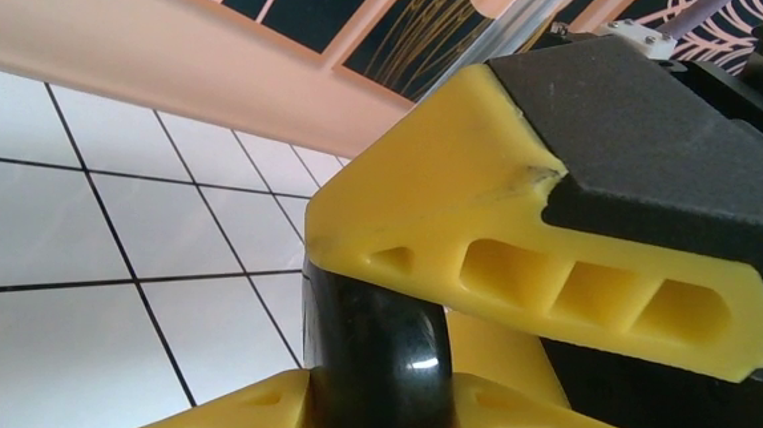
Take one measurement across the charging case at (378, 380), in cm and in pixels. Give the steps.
Actual size ~ 2.2 cm
Endpoints: (311, 383), (450, 377)
Apparent size = sqrt((450 - 311)**2 + (383 - 377)**2) = 139 px
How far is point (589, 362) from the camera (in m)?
0.130
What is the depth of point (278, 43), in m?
0.576
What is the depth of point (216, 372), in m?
0.332
